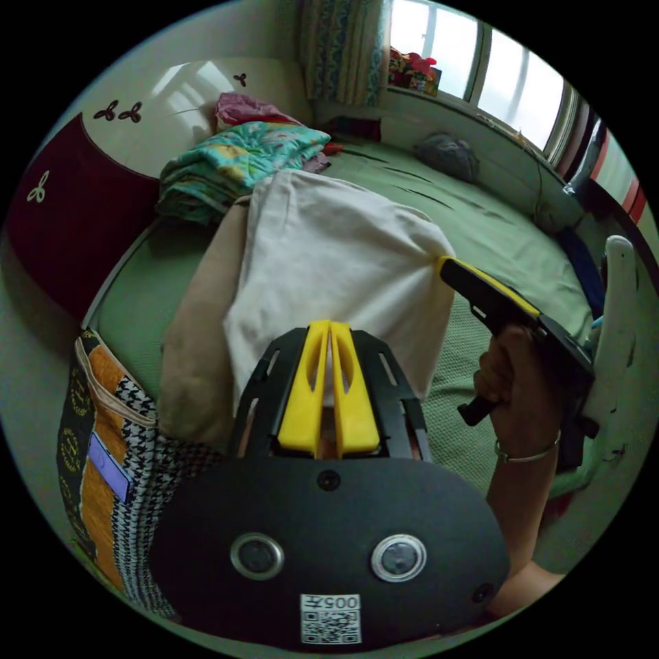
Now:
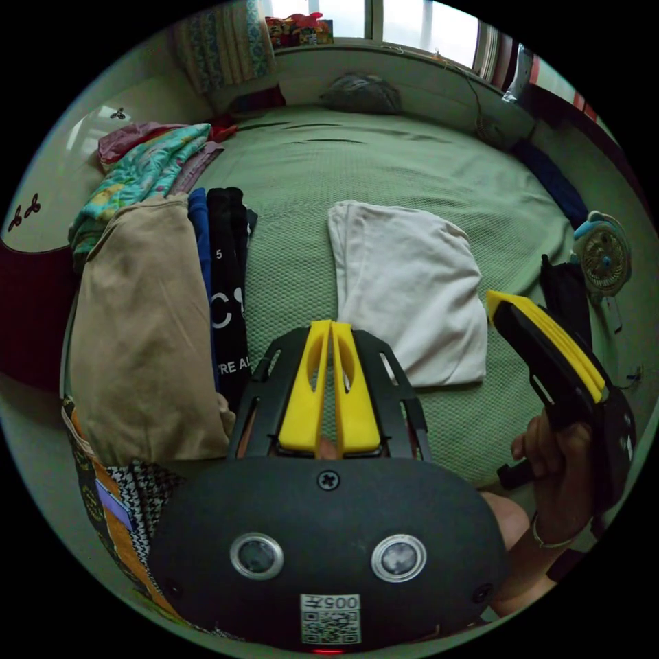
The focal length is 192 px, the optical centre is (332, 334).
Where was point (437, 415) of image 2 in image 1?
[488, 435]
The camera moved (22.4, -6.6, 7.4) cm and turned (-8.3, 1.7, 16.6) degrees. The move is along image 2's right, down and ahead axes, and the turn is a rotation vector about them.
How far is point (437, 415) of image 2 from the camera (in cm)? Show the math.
Same point in image 1: (488, 435)
Lens distortion: too large to triangulate
Depth by eye ≈ 29.2 cm
